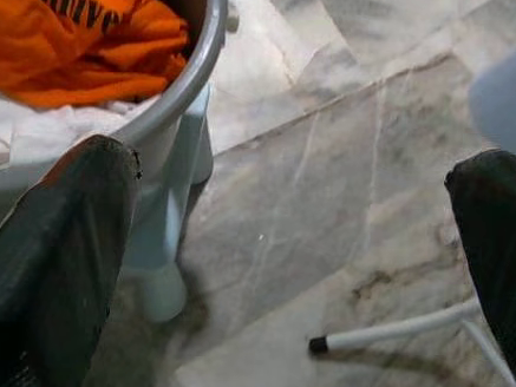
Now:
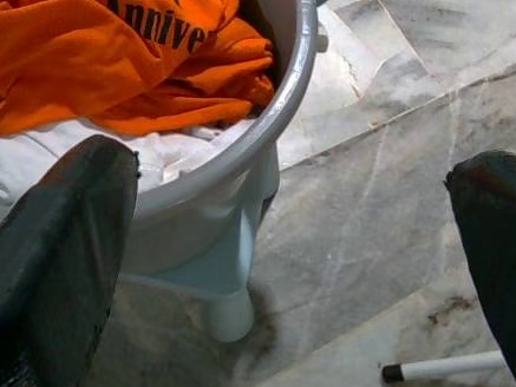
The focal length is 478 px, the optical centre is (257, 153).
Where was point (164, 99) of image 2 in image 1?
[78, 74]
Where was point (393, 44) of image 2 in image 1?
[326, 34]
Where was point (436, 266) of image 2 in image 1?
[361, 244]
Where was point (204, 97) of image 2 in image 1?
[119, 72]
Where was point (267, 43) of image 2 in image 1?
[183, 23]
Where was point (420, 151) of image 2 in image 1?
[349, 136]
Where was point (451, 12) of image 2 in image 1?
[380, 5]
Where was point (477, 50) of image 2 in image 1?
[403, 41]
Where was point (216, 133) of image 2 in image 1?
[130, 108]
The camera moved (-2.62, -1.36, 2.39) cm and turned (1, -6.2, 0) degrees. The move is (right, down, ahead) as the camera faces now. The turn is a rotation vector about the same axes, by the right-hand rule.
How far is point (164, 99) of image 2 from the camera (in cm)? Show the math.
Same point in image 1: (78, 74)
Lens distortion: small
Corrected for the turn = (78, 74) rotated by (-1, 6.2, 0) degrees = (135, 85)
Disparity in x = 135 - 164 = -29 px
Pixels from centre = 135 - 257 = -122 px
Depth = (focal length * move right - pixels from centre * move ahead) / disparity = (478 * (-2.62) - (-122) * 2.39) / (-29) = (-1252.36 - (-291.58)) / (-29) = -960.78 / (-29) = 33.1 cm
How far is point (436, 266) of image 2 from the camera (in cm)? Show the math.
Same point in image 1: (361, 244)
Lens distortion: small
Corrected for the turn = (361, 244) rotated by (-1, 6.2, 0) degrees = (417, 256)
Disparity in x = 417 - 436 = -19 px
Pixels from centre = 417 - 257 = 160 px
Depth = (focal length * move right - pixels from centre * move ahead) / disparity = (478 * (-2.62) - 160 * 2.39) / (-19) = (-1252.36 - 382.4) / (-19) = -1634.76 / (-19) = 86.0 cm
